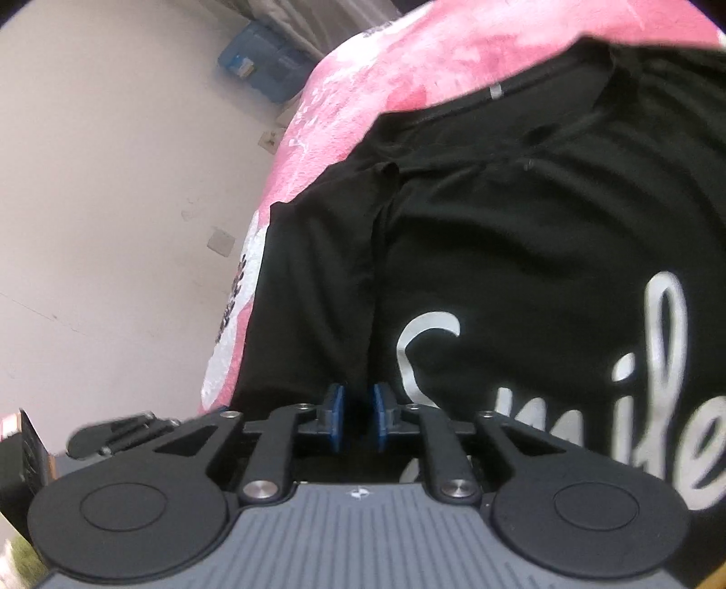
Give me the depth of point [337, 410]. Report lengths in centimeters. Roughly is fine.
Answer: 10 cm
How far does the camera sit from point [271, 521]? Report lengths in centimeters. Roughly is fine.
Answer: 5 cm
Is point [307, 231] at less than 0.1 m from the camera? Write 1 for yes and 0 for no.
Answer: 0
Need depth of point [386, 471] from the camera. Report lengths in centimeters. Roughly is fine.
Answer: 12 cm
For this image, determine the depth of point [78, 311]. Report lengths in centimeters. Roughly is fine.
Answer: 71 cm
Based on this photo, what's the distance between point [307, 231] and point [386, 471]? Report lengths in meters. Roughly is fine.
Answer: 0.18 m
